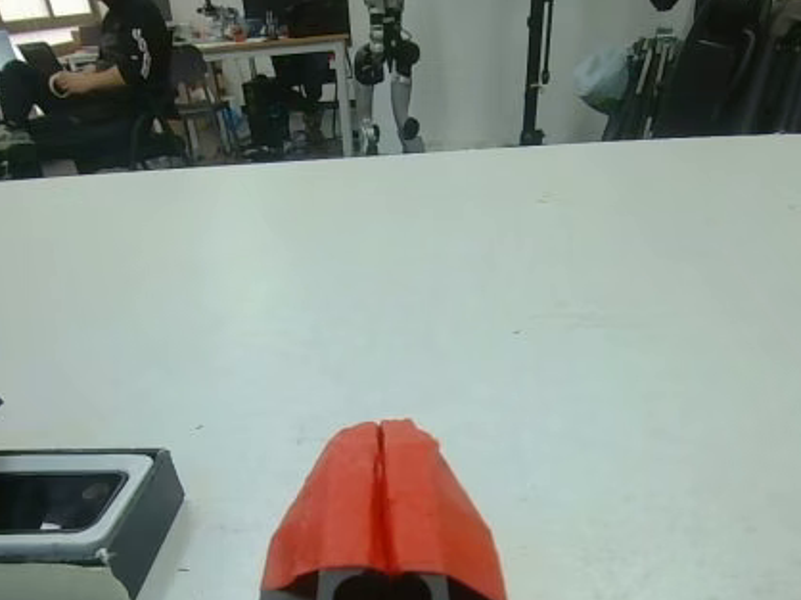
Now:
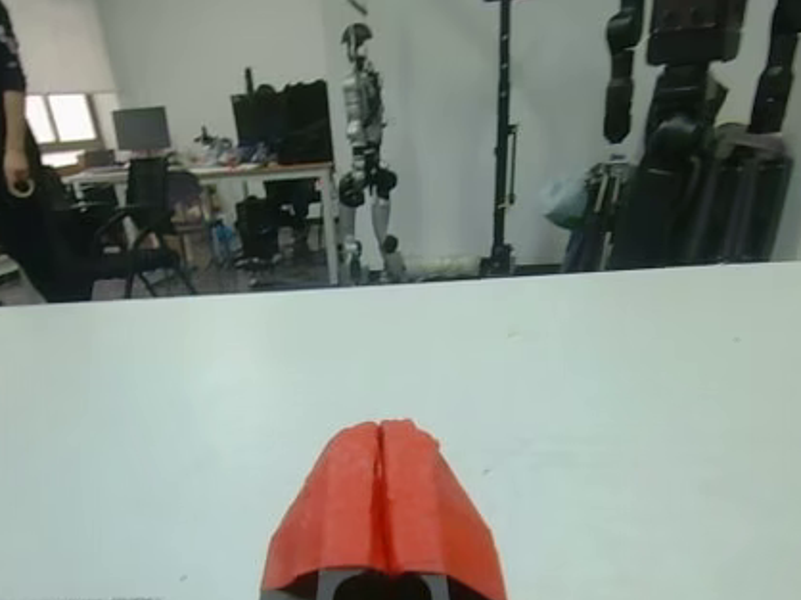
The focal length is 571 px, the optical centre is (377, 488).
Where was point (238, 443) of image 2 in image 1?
[249, 311]
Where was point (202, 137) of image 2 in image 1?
[205, 7]
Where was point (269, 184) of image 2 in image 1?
[278, 60]
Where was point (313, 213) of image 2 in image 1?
[327, 96]
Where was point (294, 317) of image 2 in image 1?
[306, 190]
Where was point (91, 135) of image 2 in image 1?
[86, 9]
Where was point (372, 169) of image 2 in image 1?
[392, 41]
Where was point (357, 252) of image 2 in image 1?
[374, 137]
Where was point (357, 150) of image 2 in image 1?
[375, 18]
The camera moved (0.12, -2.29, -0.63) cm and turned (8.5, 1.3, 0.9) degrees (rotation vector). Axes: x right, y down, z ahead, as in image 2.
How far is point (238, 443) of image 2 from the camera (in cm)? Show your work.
In image 1: (249, 311)
Lens distortion: small
Corrected for the turn = (249, 311) rotated by (-8.5, -1.3, -0.9) degrees = (238, 402)
Shift in y = 402 - 443 = -41 px
Pixels from centre = 402 - 488 = -86 px
Depth = (focal length · move down - pixels from centre · move ahead) / shift = (571 · (-2.29) - (-86) · (-0.63)) / (-41) = (-1307.59 - 54.18) / (-41) = -1361.77 / (-41) = 33.2 cm
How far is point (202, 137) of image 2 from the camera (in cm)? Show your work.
In image 1: (205, 7)
Lens distortion: small
Corrected for the turn = (205, 7) rotated by (-8.5, -1.3, -0.9) degrees = (203, 136)
Shift in x = 203 - 202 = 1 px, too small to triangulate
Depth by eye ≈ 297.8 cm
